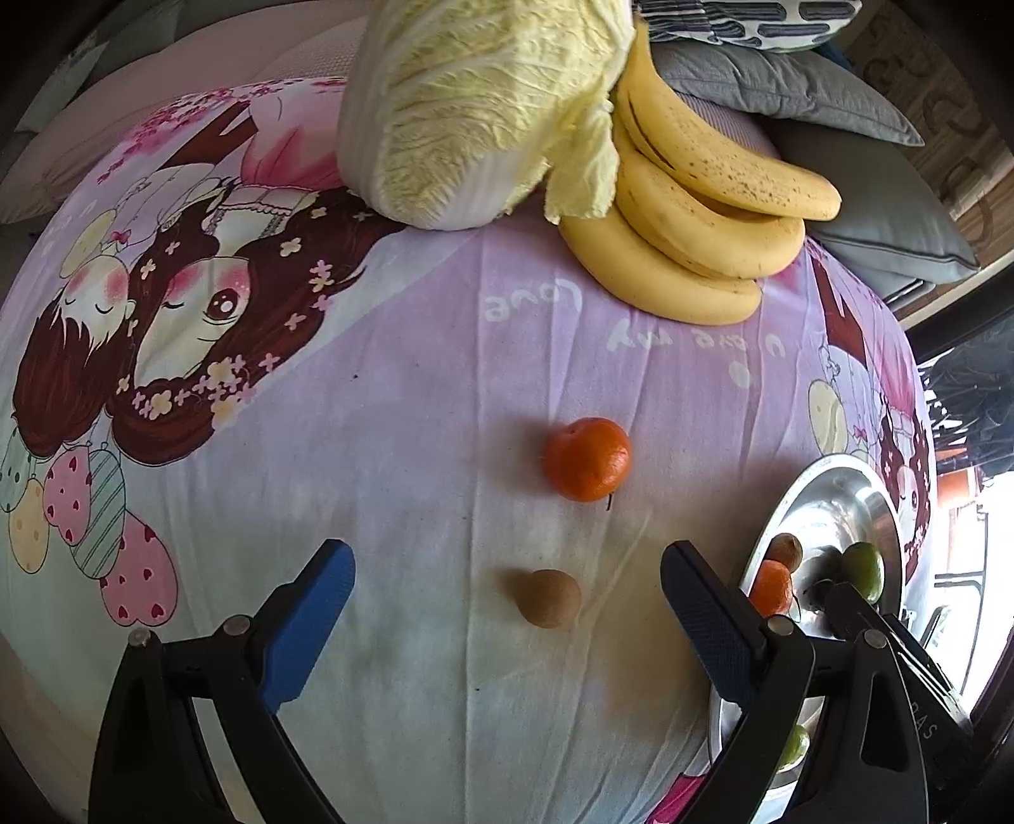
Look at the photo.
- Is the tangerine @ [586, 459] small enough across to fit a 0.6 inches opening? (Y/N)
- N
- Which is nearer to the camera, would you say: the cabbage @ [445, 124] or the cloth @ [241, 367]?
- I'd say the cabbage.
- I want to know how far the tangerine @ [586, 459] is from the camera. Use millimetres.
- Looks like 148 millimetres.
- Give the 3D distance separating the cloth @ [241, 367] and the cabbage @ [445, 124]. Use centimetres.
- Roughly 14.0 centimetres in a straight line.
